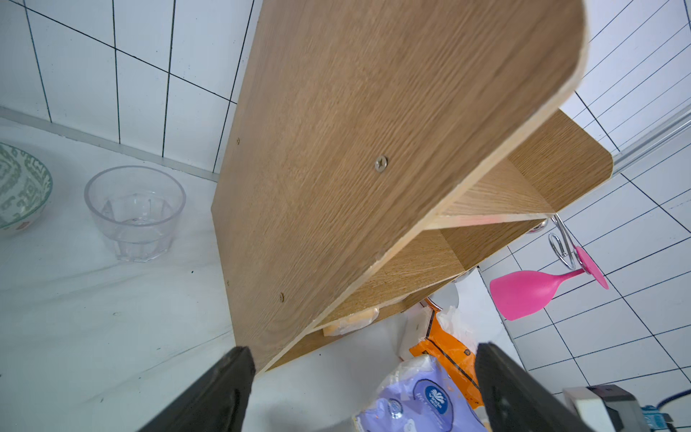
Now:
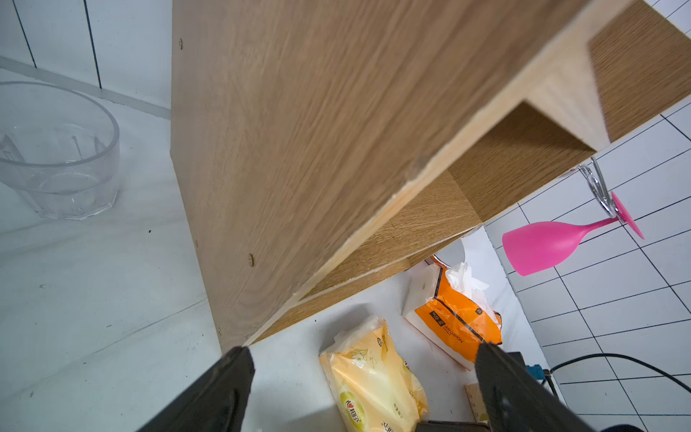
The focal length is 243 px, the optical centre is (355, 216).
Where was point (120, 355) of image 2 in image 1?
[165, 374]
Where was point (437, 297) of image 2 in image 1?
[429, 337]
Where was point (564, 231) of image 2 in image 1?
[542, 280]
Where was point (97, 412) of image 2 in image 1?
[146, 420]
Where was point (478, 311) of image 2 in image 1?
[467, 352]
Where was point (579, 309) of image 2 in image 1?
[573, 357]
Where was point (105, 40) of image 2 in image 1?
[174, 125]
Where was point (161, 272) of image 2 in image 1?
[199, 306]
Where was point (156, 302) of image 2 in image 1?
[193, 331]
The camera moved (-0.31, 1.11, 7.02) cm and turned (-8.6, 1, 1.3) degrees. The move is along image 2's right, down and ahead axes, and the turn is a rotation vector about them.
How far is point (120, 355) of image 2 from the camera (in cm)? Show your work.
Match in image 1: (165, 374)
Lens distortion: small, but non-square pixels can throw off triangulation
Estimated depth ≈ 21.2 cm
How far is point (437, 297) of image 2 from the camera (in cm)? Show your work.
Match in image 1: (429, 337)
Lens distortion: small, but non-square pixels can throw off triangulation
Estimated depth ≈ 37.3 cm
